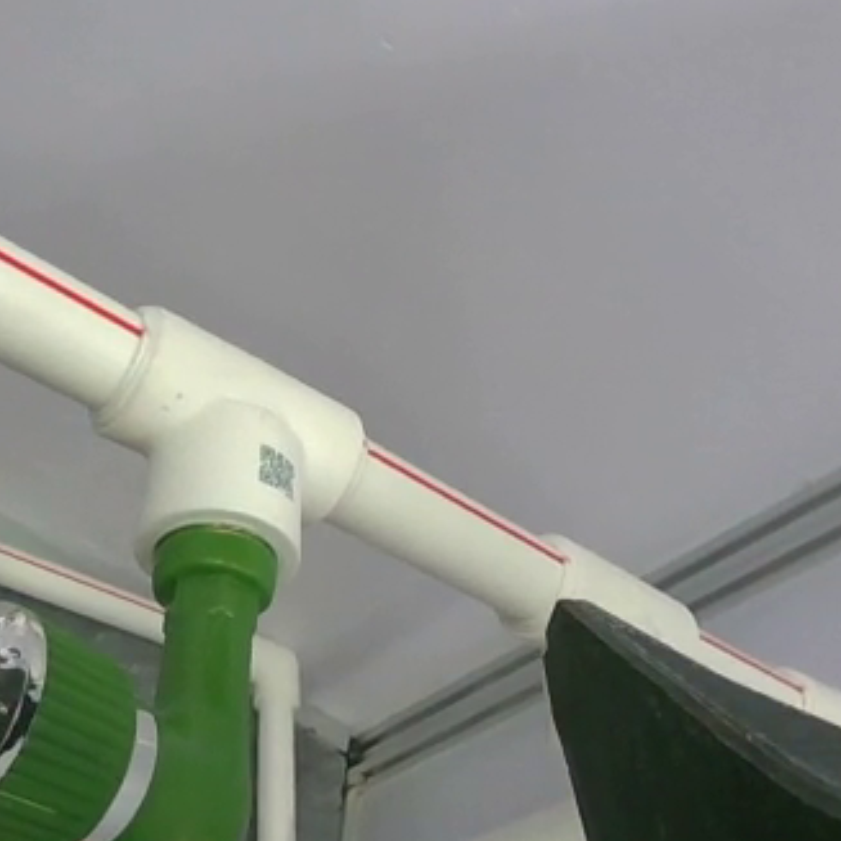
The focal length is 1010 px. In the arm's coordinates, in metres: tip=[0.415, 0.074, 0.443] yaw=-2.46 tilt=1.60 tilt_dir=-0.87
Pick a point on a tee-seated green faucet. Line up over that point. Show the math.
Tee-seated green faucet: pixel (75, 770)
Where the gripper would land: (143, 720)
Offset right in the picture ~ -0.011 m
Offset up in the picture ~ -0.013 m
Picture right, in the arm's axes = (cos(yaw), sin(yaw)) = (cos(-2.46), sin(-2.46)) = (-0.777, -0.630)
Picture up, in the arm's axes = (-sin(yaw), cos(yaw)) = (0.630, -0.777)
Move = offset right * picture right + offset up * picture up = -0.011 * (-0.777, -0.630) + (-0.013) * (0.630, -0.777) = (0.000, 0.017) m
Target = tip + move = (0.415, 0.074) + (0.000, 0.017) = (0.415, 0.091) m
Distance to move = sqrt(0.000**2 + 0.017**2) = 0.017 m
Already lined up (within 0.02 m)? 0.017 < 0.02, so yes
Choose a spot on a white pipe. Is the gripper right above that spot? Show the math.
White pipe: pixel (549, 837)
Where the gripper would land: (143, 720)
Offset right in the picture ~ 0.300 m
Offset up in the picture ~ 0.106 m (measured in the arm's xy plane; from this camera angle, the point appears below the landing spot)
Picture right, in the arm's axes = (cos(yaw), sin(yaw)) = (cos(-2.46), sin(-2.46)) = (-0.777, -0.630)
Picture up, in the arm's axes = (-sin(yaw), cos(yaw)) = (0.630, -0.777)
Move = offset right * picture right + offset up * picture up = 0.300 * (-0.777, -0.630) + 0.106 * (0.630, -0.777) = (-0.166, -0.271) m
Target = tip + move = (0.415, 0.074) + (-0.166, -0.271) = (0.249, -0.197) m
Distance to move = sqrt((-0.166)**2 + (-0.271)**2) = 0.318 m
Lined up (within 0.02 m)? 0.318 >= 0.02, so no
